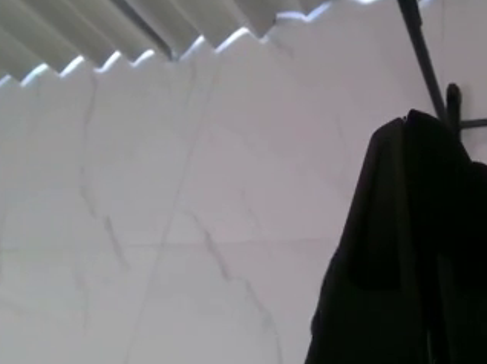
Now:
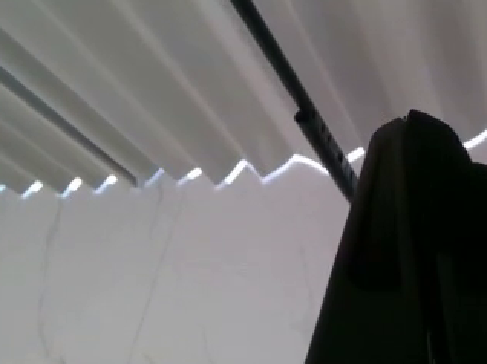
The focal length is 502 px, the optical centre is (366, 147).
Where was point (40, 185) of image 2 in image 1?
[81, 60]
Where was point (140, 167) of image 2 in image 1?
[176, 36]
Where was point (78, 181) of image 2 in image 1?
[118, 54]
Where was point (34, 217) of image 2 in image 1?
[74, 95]
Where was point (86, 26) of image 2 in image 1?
out of view
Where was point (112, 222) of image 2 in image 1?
[150, 95]
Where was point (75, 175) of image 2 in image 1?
[115, 47]
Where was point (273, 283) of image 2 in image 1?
[310, 141]
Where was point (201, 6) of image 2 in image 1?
out of view
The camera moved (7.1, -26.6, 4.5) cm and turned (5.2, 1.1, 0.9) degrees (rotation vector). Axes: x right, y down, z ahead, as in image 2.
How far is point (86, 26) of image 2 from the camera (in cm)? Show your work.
Same point in image 1: out of view, so can't triangulate
Estimated depth ≈ 118.7 cm
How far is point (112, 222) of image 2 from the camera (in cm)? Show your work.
Same point in image 1: (150, 95)
Lens distortion: small
Without the rotation = (150, 95) rotated by (-5.2, -1.1, -0.9) degrees = (139, 144)
Parallax in y = 144 − 222 = -78 px
Pixels from centre = 144 − 147 = -3 px
Depth = (focal length × move down − pixels from centre × move ahead) ÷ parallax = (502 × (-26.6) − (-3) × 4.5) ÷ (-78) = (-13353.2 − (-13.5)) ÷ (-78) = -13339.7 ÷ (-78) = 171.0 cm
